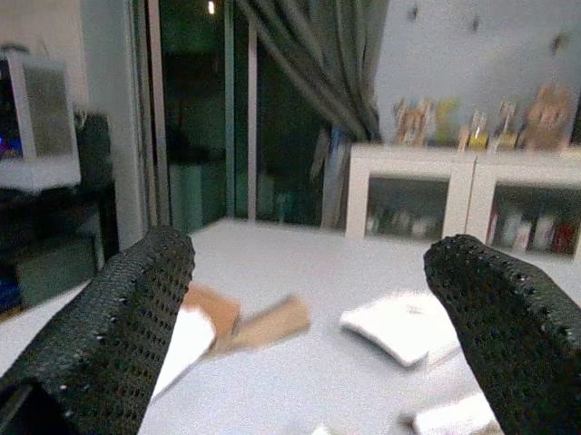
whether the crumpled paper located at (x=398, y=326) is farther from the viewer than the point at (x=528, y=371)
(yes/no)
Yes
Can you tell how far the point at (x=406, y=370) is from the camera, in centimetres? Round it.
About 37 cm.
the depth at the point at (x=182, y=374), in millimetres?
Estimated at 361 mm.
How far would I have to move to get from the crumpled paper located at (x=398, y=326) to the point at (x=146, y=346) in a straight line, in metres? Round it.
I'd say 0.37 m.
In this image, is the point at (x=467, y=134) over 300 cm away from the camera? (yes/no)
No
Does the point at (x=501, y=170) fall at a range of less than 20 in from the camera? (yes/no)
No
